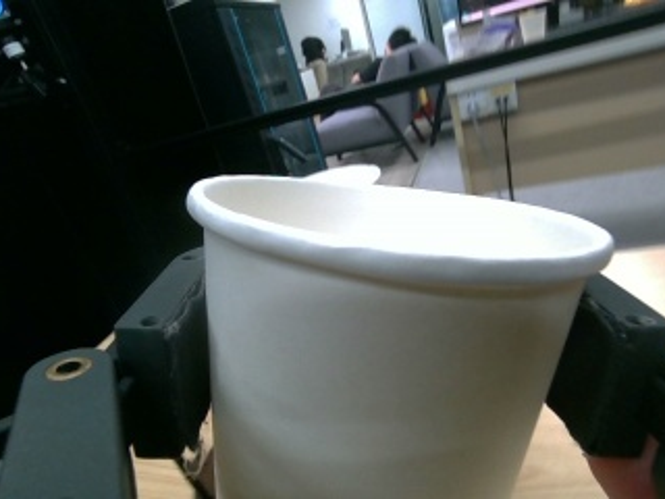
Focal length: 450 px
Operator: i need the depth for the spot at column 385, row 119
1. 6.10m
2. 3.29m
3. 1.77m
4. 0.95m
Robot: 2.
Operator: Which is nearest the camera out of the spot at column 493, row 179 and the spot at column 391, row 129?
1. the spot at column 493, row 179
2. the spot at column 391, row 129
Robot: 1.
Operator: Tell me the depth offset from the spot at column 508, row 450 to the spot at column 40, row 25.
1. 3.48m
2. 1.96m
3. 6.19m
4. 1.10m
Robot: 4.
